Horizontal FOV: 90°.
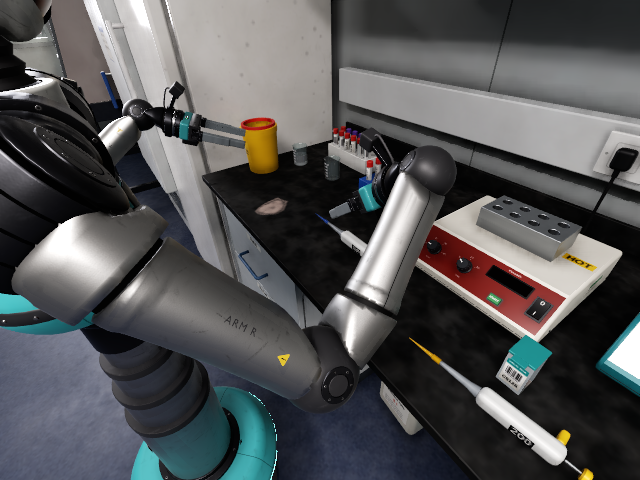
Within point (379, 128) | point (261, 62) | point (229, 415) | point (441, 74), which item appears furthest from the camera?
point (379, 128)

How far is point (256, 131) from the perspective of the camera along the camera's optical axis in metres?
1.026

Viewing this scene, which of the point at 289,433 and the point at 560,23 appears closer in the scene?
the point at 560,23

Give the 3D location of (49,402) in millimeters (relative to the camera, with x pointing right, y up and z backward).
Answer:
(-1110, -667, -1311)

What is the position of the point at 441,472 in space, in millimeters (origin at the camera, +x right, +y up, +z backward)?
(407, -779, -1070)

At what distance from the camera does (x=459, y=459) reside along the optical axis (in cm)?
41.2

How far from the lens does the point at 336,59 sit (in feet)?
4.278

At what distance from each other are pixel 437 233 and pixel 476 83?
490mm

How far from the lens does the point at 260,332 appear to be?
28.0cm

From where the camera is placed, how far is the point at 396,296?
0.357 meters

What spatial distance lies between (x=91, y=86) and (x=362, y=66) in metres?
1.868

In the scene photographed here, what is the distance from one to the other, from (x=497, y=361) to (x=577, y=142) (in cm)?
51.9

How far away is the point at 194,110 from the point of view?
3.605 feet

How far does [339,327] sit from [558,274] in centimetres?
44.5

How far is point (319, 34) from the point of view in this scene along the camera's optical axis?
1.203 meters

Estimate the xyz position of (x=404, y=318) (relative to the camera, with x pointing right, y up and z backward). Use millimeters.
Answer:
(157, -146, -594)

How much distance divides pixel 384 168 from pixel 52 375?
1.736 meters

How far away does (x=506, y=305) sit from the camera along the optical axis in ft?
1.823

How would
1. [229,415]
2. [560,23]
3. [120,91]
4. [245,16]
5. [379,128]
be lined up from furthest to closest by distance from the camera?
[120,91] → [379,128] → [245,16] → [229,415] → [560,23]

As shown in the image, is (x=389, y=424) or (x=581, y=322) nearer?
(x=581, y=322)

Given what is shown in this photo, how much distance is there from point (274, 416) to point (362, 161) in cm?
101.1

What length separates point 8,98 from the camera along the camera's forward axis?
0.822 ft

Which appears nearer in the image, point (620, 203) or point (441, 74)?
point (620, 203)
